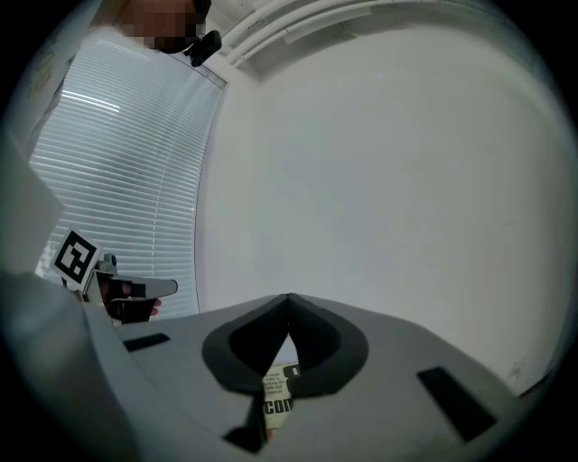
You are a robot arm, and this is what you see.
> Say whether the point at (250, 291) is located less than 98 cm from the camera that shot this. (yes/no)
Yes
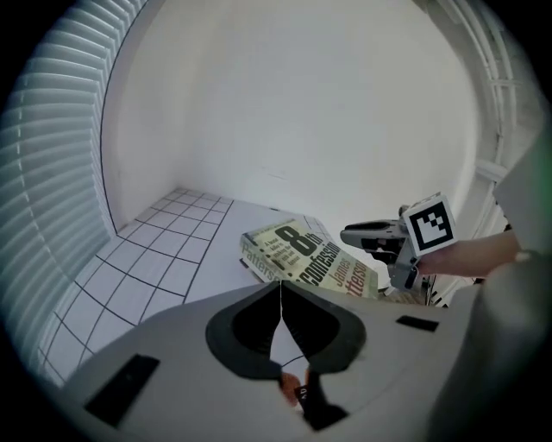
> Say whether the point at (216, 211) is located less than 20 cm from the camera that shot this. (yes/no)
No
